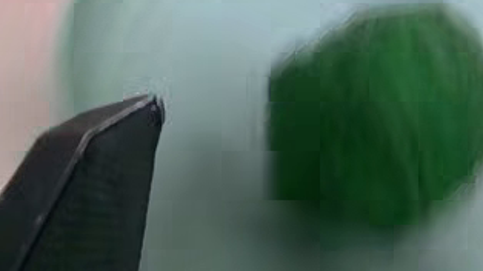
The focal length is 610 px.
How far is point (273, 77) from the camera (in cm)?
13.4
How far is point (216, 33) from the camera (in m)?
0.180
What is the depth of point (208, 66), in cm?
16.9
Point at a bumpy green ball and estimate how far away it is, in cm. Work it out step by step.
Pixel: (386, 114)
Edges: (385, 8), (385, 230)
Apparent size = 230 - 8 = 222 px
Physical size ~ 4.7 cm
Depth = focal length * physical size / apparent size = 610 * 4.7 / 222 = 12.9 cm
